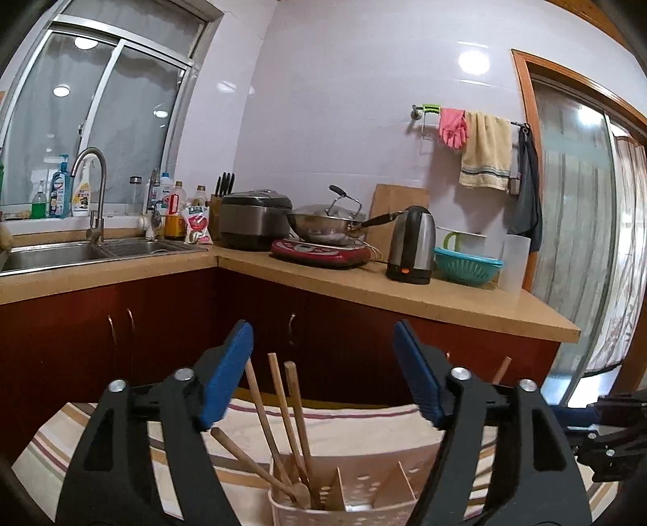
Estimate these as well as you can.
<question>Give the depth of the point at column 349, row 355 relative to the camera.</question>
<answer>63 cm.</answer>
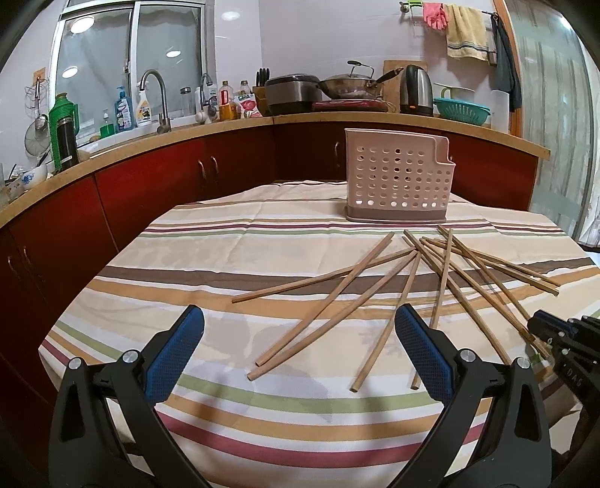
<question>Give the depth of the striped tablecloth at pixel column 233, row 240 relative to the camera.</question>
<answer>34 cm.</answer>
